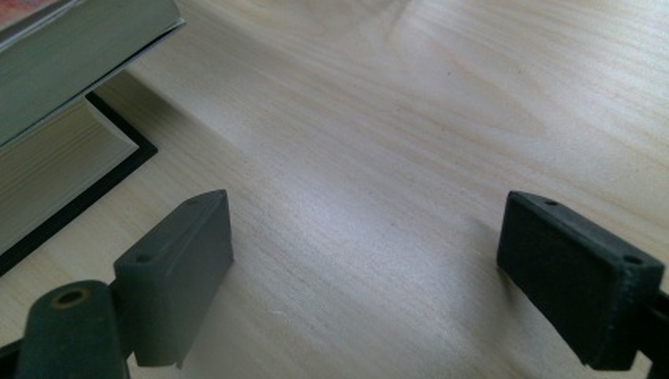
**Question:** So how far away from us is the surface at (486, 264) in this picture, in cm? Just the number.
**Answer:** 10.1

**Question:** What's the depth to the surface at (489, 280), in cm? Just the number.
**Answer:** 9.9

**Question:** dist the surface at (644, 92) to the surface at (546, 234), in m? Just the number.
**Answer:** 0.104

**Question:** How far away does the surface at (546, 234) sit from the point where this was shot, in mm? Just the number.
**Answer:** 73

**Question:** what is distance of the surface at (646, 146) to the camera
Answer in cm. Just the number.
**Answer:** 11.9

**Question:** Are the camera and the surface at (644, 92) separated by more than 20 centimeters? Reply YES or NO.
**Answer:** NO

